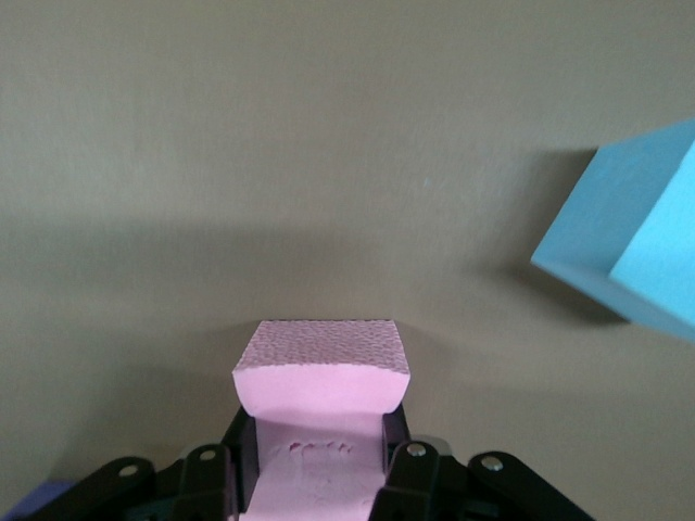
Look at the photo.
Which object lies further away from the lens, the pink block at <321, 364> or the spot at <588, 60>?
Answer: The spot at <588, 60>
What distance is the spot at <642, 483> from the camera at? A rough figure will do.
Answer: 0.20 m
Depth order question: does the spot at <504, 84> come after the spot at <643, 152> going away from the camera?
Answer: Yes
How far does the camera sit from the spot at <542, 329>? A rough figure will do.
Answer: 0.19 m
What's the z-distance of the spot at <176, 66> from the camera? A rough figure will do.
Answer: 0.19 m
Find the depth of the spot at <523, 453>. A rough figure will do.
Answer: 0.20 m
